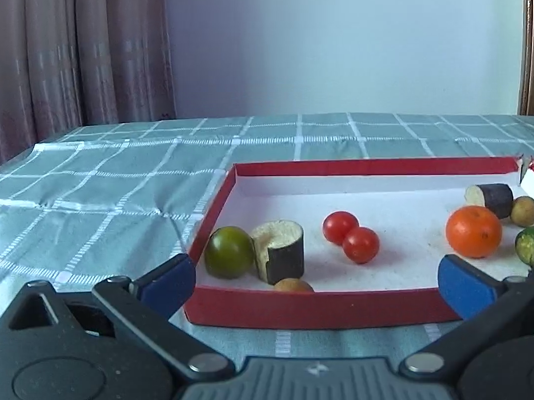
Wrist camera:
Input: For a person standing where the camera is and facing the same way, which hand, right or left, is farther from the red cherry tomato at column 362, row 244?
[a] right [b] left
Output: b
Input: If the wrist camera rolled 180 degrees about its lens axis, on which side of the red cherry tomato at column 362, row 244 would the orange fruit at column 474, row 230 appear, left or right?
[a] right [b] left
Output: b
